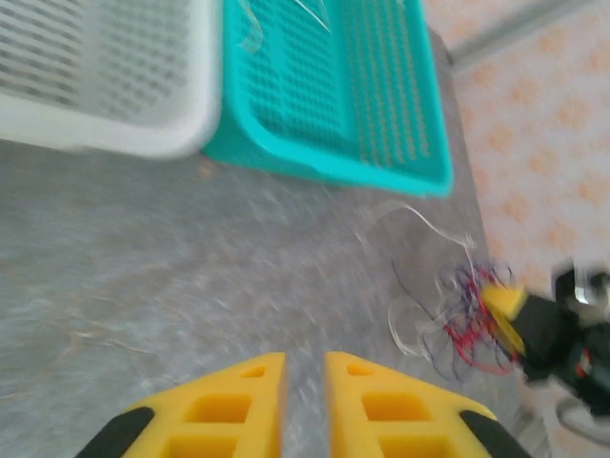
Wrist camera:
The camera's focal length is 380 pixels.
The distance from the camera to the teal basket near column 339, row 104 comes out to eighteen inches.
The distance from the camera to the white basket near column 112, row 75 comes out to ten inches.
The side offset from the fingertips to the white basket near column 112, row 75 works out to five inches left.
